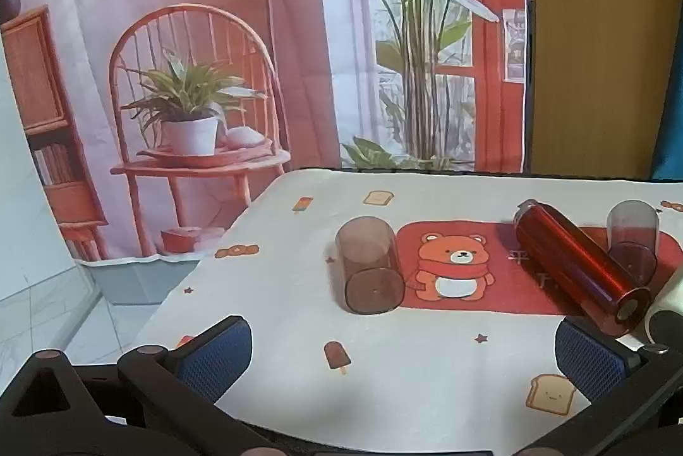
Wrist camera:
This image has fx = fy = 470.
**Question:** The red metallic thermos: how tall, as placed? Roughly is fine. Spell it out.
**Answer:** Two inches

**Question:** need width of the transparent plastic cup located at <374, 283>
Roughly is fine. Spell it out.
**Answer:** Two inches

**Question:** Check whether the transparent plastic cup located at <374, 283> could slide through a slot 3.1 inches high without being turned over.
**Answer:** Yes

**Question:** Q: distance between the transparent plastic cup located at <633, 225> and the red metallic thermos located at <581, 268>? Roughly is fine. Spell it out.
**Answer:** Four inches

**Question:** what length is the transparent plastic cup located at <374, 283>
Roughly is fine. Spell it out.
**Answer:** Four inches

